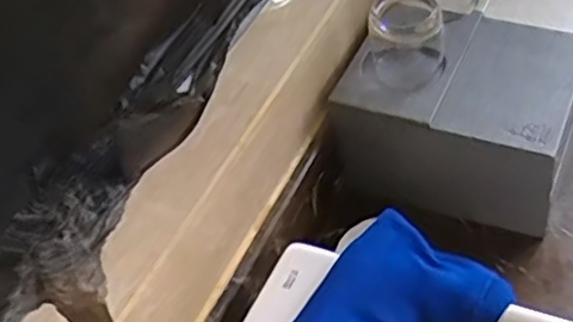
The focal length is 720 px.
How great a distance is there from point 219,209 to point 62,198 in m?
0.226

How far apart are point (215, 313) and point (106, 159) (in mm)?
242

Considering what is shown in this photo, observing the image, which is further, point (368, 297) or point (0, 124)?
point (368, 297)

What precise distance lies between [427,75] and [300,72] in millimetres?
132

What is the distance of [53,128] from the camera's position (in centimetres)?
37.6

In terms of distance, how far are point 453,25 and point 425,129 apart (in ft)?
0.501

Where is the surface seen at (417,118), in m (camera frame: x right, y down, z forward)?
(0.122, -0.040, 0.665)

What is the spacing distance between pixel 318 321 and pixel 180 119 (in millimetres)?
189

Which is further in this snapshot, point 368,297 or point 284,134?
point 284,134

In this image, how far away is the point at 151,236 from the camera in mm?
541

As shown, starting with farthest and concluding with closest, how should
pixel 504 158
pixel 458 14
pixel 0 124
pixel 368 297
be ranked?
1. pixel 458 14
2. pixel 504 158
3. pixel 368 297
4. pixel 0 124

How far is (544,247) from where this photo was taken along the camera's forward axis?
2.323 ft

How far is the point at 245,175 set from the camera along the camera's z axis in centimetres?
64.5

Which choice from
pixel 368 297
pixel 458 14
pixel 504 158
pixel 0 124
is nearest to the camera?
pixel 0 124

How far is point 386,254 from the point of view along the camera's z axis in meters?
0.579

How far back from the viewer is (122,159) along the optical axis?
42.7cm

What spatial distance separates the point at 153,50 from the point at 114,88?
0.033 meters

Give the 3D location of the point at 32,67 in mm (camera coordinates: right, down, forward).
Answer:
(-108, -41, 344)

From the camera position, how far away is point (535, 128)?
0.642m

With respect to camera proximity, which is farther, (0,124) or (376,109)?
(376,109)

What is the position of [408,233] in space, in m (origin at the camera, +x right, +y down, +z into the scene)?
(0.102, 0.060, 0.594)

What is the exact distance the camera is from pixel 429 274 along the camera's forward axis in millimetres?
561

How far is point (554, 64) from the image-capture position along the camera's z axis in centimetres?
69.6
